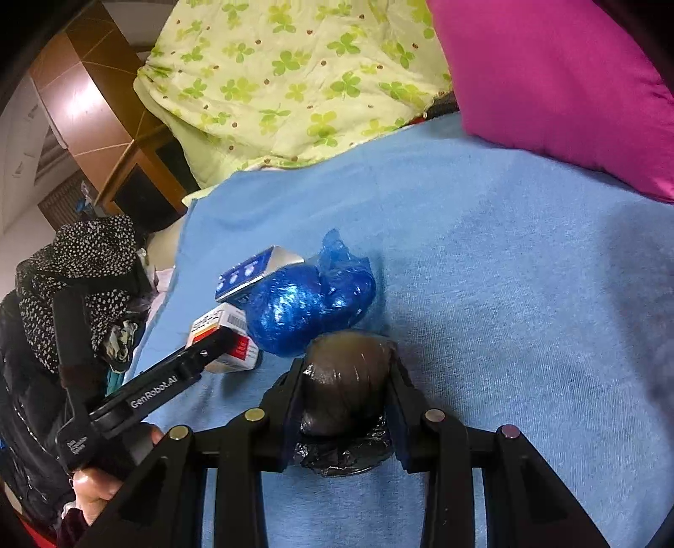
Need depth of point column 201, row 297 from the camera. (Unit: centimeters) About 40.1 cm.
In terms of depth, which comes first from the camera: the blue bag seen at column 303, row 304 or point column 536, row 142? The blue bag seen at column 303, row 304.
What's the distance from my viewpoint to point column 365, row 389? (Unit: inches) About 4.2 in.
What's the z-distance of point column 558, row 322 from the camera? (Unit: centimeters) About 12.5 cm.
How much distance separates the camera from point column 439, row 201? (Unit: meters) About 0.248 m.
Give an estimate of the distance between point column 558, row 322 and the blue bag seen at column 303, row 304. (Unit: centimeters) About 17.3 cm.
